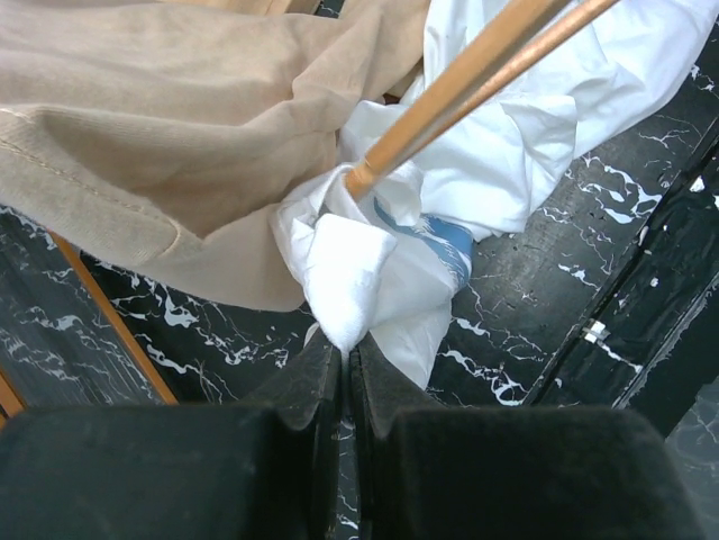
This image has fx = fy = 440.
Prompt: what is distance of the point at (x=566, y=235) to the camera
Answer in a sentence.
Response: The point at (x=566, y=235) sits 41.5 cm from the camera.

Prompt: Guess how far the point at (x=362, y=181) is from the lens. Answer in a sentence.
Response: The point at (x=362, y=181) has a depth from the camera of 22.0 cm.

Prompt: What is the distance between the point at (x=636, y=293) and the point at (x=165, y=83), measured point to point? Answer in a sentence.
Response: The 3D distance between the point at (x=636, y=293) and the point at (x=165, y=83) comes to 42.9 cm.

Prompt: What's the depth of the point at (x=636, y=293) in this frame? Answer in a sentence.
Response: The photo places the point at (x=636, y=293) at a depth of 41.3 cm.

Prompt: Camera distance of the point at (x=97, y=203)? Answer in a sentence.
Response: The point at (x=97, y=203) lies at roughly 8.9 cm from the camera.

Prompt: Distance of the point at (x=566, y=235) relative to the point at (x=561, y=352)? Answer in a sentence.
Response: The Euclidean distance from the point at (x=561, y=352) to the point at (x=566, y=235) measures 11.4 cm.

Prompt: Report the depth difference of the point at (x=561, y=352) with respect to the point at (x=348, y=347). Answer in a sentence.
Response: The distance from the camera to the point at (x=561, y=352) exceeds that to the point at (x=348, y=347) by 30.9 cm.

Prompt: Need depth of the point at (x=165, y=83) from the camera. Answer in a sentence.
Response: In this image, the depth of the point at (x=165, y=83) is roughly 18.2 cm.

